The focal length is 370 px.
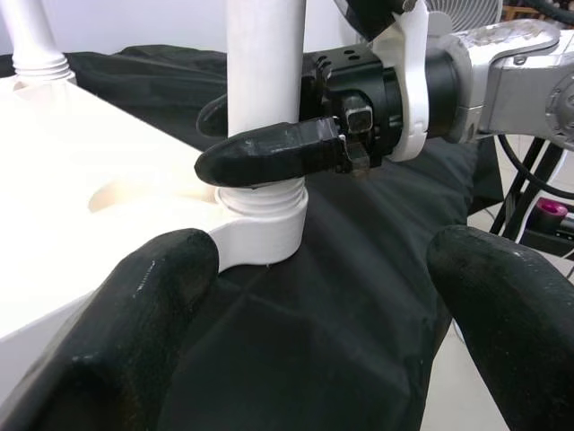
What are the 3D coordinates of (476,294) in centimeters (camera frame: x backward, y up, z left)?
(-7.7, -1.7, -4.0)

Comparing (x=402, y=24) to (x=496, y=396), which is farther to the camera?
(x=402, y=24)

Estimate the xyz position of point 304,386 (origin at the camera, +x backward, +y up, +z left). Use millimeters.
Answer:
(-174, -82, -7)

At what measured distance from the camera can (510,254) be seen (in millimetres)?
72

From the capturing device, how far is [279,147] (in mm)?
156

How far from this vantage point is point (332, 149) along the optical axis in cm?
16.0

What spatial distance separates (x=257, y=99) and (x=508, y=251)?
0.124 meters

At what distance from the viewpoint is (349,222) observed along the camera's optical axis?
10.76 inches

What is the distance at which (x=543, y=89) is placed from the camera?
0.168 m

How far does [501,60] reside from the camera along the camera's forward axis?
0.556ft

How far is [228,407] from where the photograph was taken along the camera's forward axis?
6.37 inches

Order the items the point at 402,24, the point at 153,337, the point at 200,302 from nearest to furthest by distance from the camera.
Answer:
1. the point at 153,337
2. the point at 200,302
3. the point at 402,24

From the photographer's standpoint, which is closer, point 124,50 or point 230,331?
point 230,331

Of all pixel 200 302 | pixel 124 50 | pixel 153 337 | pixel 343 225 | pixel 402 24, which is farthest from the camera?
pixel 124 50

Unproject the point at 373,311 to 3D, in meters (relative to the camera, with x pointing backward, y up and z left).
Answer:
(-0.213, -0.056, -0.049)

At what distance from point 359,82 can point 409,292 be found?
0.130 meters

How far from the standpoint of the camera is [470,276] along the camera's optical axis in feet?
0.259

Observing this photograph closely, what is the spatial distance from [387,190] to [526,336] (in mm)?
255

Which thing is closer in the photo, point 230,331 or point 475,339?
point 475,339

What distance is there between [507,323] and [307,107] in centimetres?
14.6

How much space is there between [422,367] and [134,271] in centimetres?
17.0

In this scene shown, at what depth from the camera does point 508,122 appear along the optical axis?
0.592 feet
